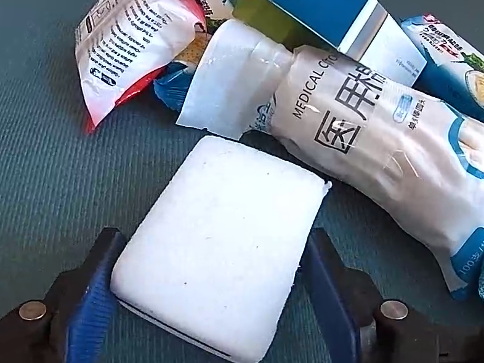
- If this photo is mirrored horizontally, which side of the white sponge will the white plastic packet at pixel (430, 164) be on, left or right?
- left
- If this photo were rotated 90 degrees counterclockwise, would the white plastic packet at pixel (430, 164) be below or above the white sponge?
- above
- With y measured upward from the image's bottom edge, is the y of the white sponge greater than the y of the white plastic packet at pixel (430, 164)?
- no
- If the image were flipped top to bottom before planning, on which side, left or right, would the red-edged snack bag at pixel (146, 16) appear?
- left
